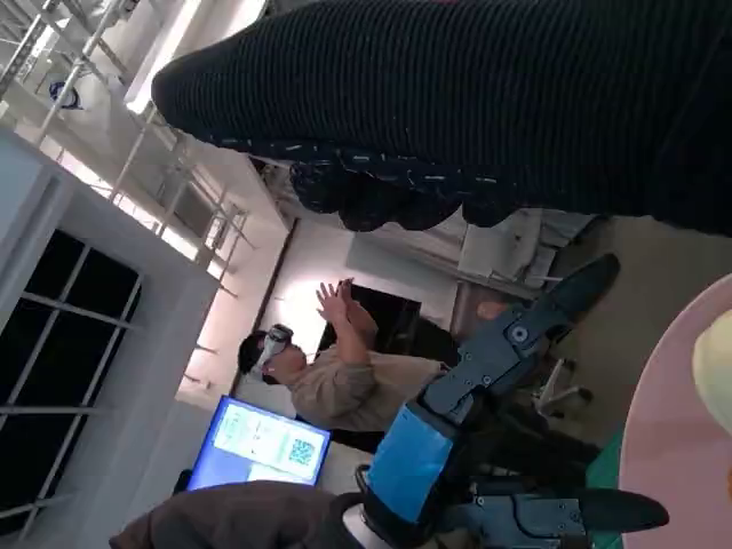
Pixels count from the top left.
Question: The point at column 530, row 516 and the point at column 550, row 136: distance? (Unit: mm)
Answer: 172 millimeters.

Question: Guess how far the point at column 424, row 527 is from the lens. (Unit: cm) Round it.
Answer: 19 centimeters.

